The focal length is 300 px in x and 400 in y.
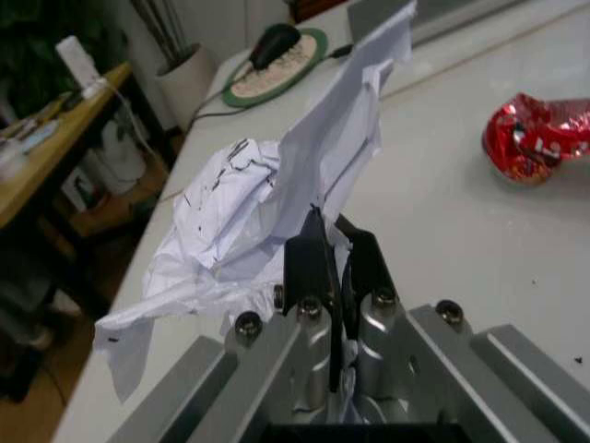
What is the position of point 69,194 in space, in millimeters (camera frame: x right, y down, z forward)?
(-1852, -183, 2450)

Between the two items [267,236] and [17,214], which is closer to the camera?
[267,236]

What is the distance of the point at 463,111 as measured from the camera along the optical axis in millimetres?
310

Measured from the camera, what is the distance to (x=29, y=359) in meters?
1.558

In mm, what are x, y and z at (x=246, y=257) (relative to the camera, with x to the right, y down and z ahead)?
(-24, 13, 157)

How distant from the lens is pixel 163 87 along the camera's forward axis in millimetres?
2005

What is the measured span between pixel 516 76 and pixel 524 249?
7.02 inches

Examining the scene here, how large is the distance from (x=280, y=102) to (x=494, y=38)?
0.289 m

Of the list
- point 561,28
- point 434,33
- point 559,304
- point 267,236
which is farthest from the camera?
point 434,33

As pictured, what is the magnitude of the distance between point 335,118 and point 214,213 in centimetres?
7.4

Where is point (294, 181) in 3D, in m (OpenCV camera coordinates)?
(0.001, -0.016, 0.147)

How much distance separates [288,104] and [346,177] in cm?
34.8

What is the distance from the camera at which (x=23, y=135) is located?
47.93 inches

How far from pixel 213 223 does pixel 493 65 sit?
0.344m

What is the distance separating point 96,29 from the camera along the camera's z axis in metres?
2.152

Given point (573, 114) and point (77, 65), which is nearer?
point (573, 114)

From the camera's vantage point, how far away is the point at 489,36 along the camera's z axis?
0.364 meters

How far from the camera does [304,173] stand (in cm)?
14.6

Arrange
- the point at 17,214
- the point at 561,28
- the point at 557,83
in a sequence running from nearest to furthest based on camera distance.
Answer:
the point at 557,83, the point at 561,28, the point at 17,214

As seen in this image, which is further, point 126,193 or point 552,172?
point 126,193

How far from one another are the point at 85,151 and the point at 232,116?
84.8 centimetres

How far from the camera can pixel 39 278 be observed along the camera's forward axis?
1.441 metres

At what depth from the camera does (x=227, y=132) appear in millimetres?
484
